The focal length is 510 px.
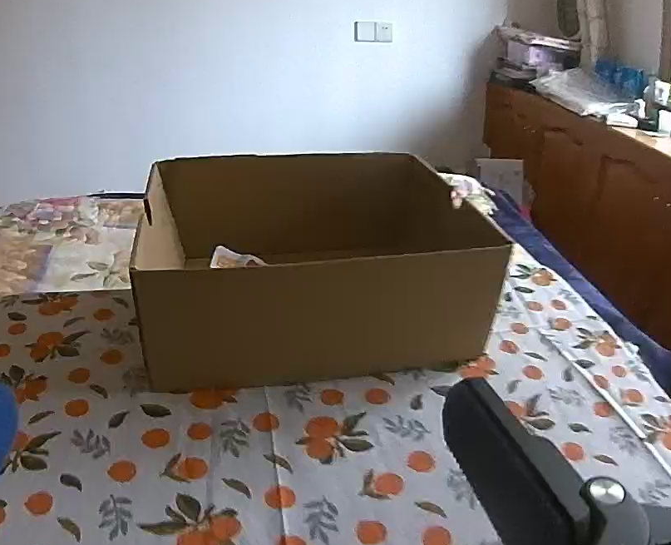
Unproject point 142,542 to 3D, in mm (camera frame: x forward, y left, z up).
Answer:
(275, 113, -174)

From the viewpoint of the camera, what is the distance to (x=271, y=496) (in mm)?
324

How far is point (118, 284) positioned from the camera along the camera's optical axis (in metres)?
0.983

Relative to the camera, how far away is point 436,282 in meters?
0.398

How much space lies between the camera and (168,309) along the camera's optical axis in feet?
1.151

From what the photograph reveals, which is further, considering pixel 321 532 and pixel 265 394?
pixel 265 394

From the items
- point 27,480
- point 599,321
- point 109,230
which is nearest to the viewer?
point 27,480

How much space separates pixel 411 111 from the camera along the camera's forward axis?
221.7 cm

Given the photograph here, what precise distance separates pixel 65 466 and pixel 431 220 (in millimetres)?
424

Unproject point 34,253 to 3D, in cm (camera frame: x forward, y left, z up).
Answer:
(99.7, 66.5, 3.5)

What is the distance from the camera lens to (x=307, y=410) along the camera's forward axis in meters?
0.399

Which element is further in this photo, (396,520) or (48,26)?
(48,26)

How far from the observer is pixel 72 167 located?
193.7cm

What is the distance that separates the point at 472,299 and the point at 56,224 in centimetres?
108.9

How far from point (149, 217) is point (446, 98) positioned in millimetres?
2060

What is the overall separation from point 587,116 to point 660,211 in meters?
0.472

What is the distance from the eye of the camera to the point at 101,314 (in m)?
0.478
